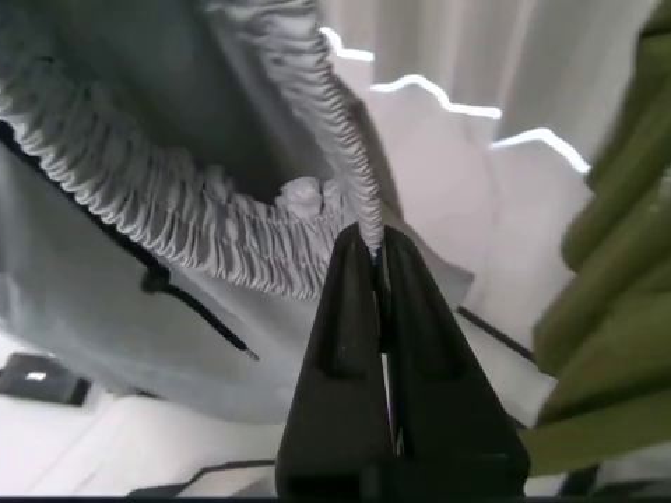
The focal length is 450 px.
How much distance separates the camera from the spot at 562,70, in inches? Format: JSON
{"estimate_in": 41.1}
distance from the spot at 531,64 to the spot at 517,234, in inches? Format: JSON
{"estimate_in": 16.0}
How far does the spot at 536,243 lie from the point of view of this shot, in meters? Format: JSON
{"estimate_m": 1.130}
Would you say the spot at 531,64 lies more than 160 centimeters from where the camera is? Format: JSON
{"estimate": false}
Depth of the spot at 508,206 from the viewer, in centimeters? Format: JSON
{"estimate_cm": 119.0}
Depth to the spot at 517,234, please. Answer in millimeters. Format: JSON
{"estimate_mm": 1148}
